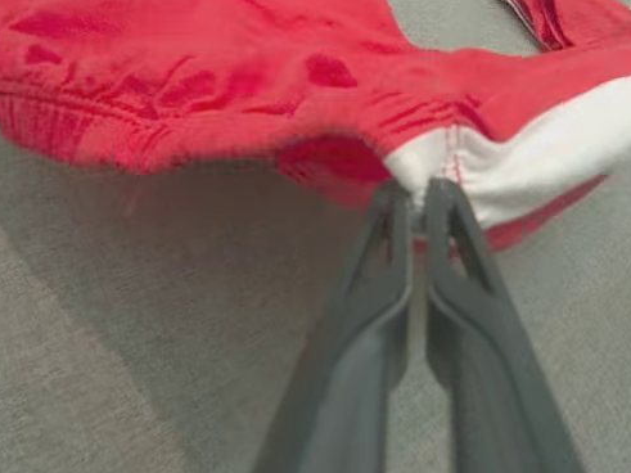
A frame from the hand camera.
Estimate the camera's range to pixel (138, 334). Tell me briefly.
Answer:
The depth is 20.6 centimetres.
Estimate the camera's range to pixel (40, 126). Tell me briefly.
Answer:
The depth is 19.6 centimetres.
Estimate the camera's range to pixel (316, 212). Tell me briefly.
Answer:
The depth is 26.1 centimetres.
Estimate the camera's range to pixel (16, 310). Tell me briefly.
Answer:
The depth is 19.7 centimetres.
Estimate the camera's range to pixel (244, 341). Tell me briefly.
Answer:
The depth is 21.9 centimetres.
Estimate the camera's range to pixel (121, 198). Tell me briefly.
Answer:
The depth is 23.0 centimetres.
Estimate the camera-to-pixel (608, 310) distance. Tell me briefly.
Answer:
Depth: 30.9 centimetres.
